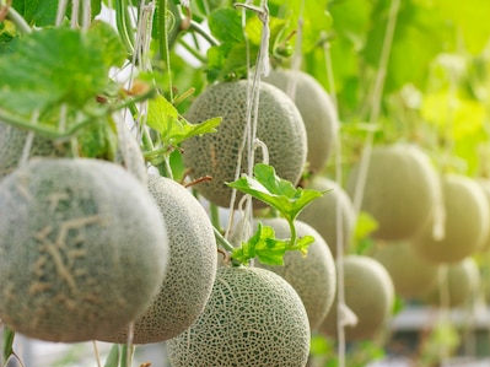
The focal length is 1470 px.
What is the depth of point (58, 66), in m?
1.18
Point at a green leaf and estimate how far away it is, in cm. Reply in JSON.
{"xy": [275, 192], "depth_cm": 146.9}
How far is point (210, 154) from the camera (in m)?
1.66
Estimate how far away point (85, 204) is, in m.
1.16
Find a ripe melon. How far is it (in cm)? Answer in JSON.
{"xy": [181, 266], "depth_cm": 135.1}
